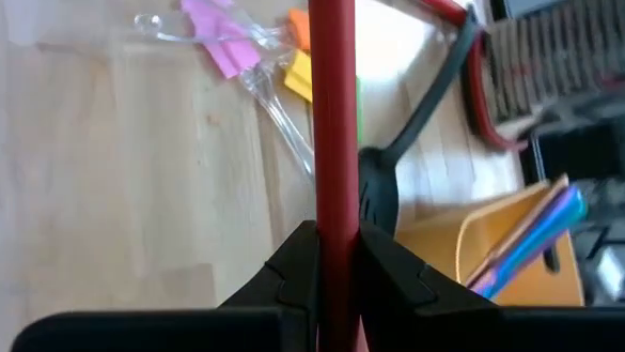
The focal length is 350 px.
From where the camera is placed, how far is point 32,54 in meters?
0.173

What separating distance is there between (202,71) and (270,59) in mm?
55

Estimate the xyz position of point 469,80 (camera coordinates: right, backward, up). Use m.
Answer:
(0.186, -0.412, 0.112)

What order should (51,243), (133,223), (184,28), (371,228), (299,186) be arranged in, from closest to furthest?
(371,228)
(51,243)
(133,223)
(184,28)
(299,186)

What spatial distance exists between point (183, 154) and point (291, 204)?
81 millimetres

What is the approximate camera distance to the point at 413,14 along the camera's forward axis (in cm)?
38.3

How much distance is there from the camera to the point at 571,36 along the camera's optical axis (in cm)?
34.4

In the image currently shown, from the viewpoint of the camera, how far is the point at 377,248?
0.084m

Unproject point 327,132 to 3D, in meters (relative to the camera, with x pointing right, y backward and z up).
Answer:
(0.004, -0.085, 0.011)

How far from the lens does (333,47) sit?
8.3 centimetres

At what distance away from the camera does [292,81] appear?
26.0cm

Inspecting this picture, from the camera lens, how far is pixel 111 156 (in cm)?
18.7

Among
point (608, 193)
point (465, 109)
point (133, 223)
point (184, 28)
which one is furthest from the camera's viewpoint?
point (608, 193)

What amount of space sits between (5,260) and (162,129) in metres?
0.097

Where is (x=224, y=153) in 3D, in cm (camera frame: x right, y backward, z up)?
(-5.7, -22.6, 1.4)

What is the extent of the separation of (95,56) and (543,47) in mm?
404

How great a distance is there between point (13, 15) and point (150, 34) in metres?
0.064

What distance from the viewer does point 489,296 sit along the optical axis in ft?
1.008

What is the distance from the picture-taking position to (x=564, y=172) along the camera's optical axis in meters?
2.459

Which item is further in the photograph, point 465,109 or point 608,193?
point 608,193

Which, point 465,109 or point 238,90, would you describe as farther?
point 465,109

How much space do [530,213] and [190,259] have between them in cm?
30.0

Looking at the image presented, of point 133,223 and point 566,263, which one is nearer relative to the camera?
point 133,223
